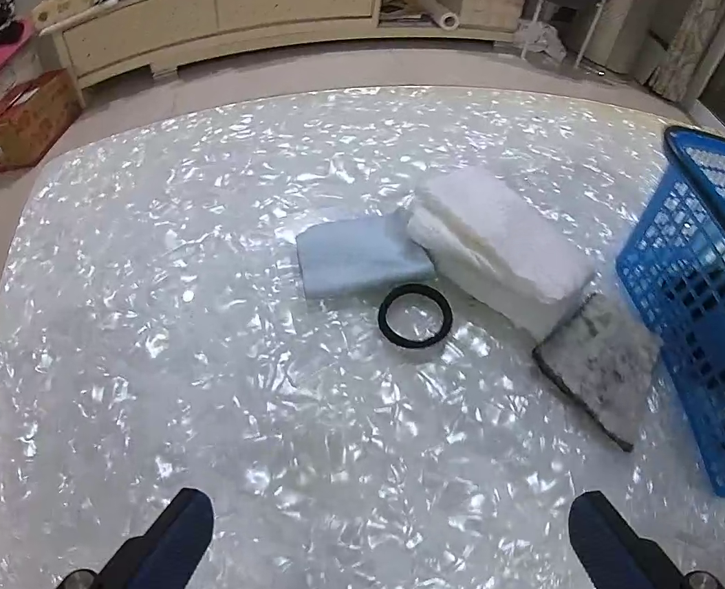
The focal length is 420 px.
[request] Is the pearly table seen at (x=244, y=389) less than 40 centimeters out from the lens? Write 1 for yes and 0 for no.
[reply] 1
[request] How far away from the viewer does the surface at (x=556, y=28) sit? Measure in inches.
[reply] 63.6 inches
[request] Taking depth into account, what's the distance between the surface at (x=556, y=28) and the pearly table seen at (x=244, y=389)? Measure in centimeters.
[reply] 219.9 centimeters
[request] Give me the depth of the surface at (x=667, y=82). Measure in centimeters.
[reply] 151.2 centimeters
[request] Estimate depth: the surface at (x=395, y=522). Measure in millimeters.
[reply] 203 millimeters
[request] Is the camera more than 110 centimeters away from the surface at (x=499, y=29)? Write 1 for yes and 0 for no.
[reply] 1
